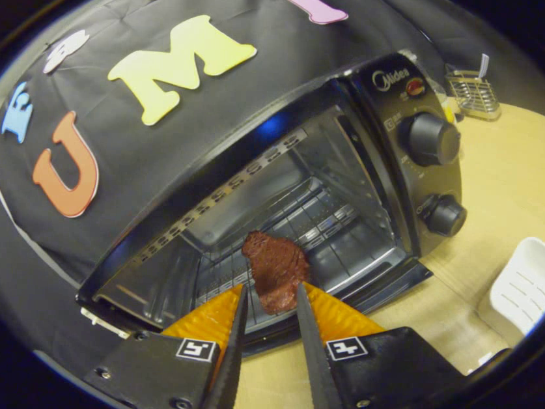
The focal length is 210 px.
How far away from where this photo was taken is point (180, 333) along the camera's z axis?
75 millimetres

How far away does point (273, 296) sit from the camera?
0.597ft

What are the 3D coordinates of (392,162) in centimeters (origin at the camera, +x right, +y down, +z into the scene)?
(7.0, -2.8, 10.6)

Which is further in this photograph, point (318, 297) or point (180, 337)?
point (318, 297)

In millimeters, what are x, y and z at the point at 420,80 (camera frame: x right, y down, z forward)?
(89, -84, 78)

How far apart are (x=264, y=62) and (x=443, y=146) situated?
50.1cm

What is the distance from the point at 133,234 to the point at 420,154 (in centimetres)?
18.5

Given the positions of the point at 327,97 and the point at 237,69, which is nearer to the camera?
the point at 327,97

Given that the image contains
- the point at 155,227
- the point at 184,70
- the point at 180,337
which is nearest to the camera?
the point at 180,337

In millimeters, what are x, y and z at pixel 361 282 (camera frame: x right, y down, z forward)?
(79, 78, 162)

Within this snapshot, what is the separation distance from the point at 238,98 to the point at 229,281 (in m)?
0.444

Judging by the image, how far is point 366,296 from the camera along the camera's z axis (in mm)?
155

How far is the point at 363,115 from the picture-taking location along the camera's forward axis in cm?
9.2

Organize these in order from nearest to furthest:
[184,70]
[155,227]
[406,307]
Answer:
1. [155,227]
2. [406,307]
3. [184,70]

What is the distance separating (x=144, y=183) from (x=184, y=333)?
0.498 m

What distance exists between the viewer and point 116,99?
35.9cm

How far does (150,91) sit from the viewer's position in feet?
1.262

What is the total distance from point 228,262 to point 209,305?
0.205 meters

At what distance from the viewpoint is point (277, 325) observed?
0.564ft

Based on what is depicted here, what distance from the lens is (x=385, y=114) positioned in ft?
0.293

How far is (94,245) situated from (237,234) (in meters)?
0.543

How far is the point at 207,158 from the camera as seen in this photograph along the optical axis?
0.098m

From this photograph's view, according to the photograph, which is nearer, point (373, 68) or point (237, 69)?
point (373, 68)
